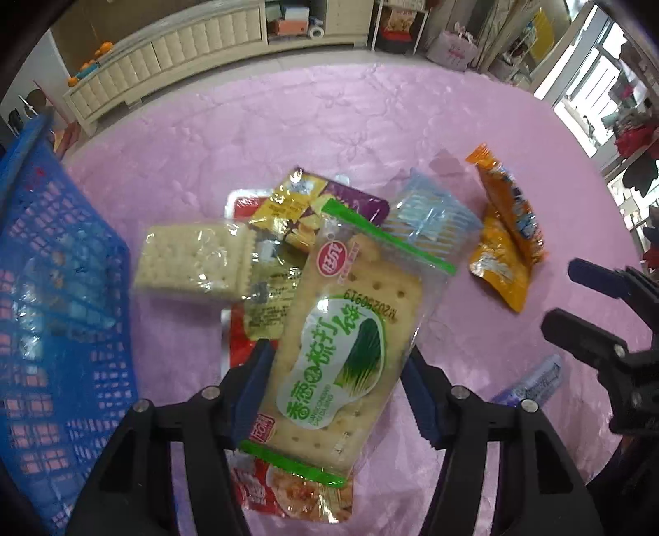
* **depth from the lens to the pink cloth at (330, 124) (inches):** 7.6
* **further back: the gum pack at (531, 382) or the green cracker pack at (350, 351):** gum pack
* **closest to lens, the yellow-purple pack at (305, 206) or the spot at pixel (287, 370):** spot at pixel (287, 370)
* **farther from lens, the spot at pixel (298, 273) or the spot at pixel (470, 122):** spot at pixel (470, 122)
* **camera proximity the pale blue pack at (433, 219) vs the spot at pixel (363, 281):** spot at pixel (363, 281)
